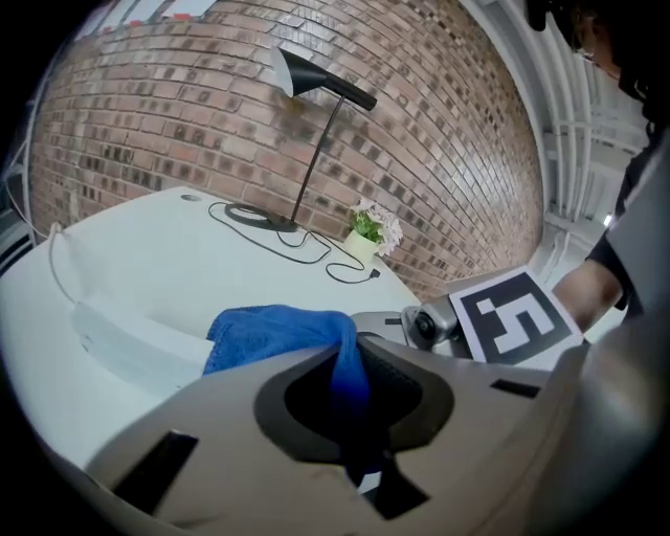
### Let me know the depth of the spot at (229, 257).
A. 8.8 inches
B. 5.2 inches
A.

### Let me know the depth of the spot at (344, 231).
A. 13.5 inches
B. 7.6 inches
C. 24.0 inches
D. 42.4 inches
C.

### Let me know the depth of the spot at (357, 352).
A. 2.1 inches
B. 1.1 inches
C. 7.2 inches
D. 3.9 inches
D.

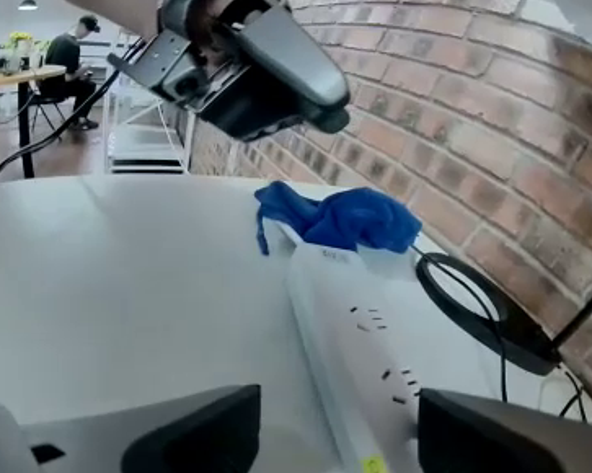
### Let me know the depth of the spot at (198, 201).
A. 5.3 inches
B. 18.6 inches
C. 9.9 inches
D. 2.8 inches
C.

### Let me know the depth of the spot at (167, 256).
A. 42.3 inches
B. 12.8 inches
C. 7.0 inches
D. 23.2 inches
C.

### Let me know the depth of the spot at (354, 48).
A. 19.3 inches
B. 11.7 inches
A.

